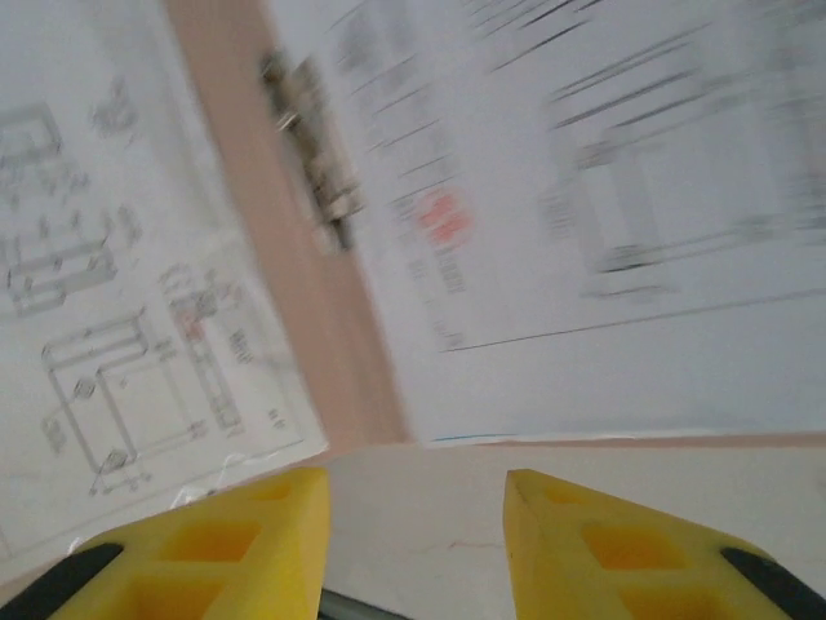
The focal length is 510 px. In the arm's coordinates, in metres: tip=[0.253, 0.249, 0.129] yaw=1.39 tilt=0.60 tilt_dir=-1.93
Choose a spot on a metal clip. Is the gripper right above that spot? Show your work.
Metal clip: at (300, 100)
Spot straight below the gripper: (596, 308)
Offset right in the image ≈ -0.142 m
Offset up in the image ≈ 0.073 m
Image right, in the arm's axes = (cos(yaw), sin(yaw)) = (cos(1.39), sin(1.39)) = (0.180, 0.984)
Image up, in the arm's axes = (-sin(yaw), cos(yaw)) = (-0.984, 0.180)
Move = offset right × image right + offset up × image up = -0.142 × (0.180, 0.984) + 0.073 × (-0.984, 0.180) = (-0.097, -0.127) m
New position = tip + move = (0.253, 0.249) + (-0.097, -0.127) = (0.156, 0.122) m
Length of the move = √((-0.097)² + (-0.127)²) = 0.160 m
Lined up (within 0.02 m)? 0.160 ≥ 0.02, so no
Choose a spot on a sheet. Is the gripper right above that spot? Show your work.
Sheet: at (591, 225)
Spot straight below the gripper: (596, 308)
Offset right in the image ≈ -0.006 m
Offset up in the image ≈ 0.030 m
Image right, in the arm's axes = (cos(yaw), sin(yaw)) = (cos(1.39), sin(1.39)) = (0.180, 0.984)
Image up, in the arm's axes = (-sin(yaw), cos(yaw)) = (-0.984, 0.180)
Move = offset right × image right + offset up × image up = -0.006 × (0.180, 0.984) + 0.030 × (-0.984, 0.180) = (-0.031, -0.001) m
New position = tip + move = (0.253, 0.249) + (-0.031, -0.001) = (0.222, 0.248) m
Length of the move = √((-0.031)² + (-0.001)²) = 0.031 m
Lined up (within 0.02 m)? 0.031 ≥ 0.02, so no
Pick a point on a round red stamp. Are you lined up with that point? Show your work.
Round red stamp: at (445, 220)
Spot straight below the gripper: (596, 308)
Offset right in the image ≈ -0.064 m
Offset up in the image ≈ 0.025 m
Image right, in the arm's axes = (cos(yaw), sin(yaw)) = (cos(1.39), sin(1.39)) = (0.180, 0.984)
Image up, in the arm's axes = (-sin(yaw), cos(yaw)) = (-0.984, 0.180)
Move = offset right × image right + offset up × image up = -0.064 × (0.180, 0.984) + 0.025 × (-0.984, 0.180) = (-0.036, -0.058) m
New position = tip + move = (0.253, 0.249) + (-0.036, -0.058) = (0.217, 0.191) m
Length of the move = √((-0.036)² + (-0.058)²) = 0.068 m
Lined up (within 0.02 m)? 0.068 ≥ 0.02, so no
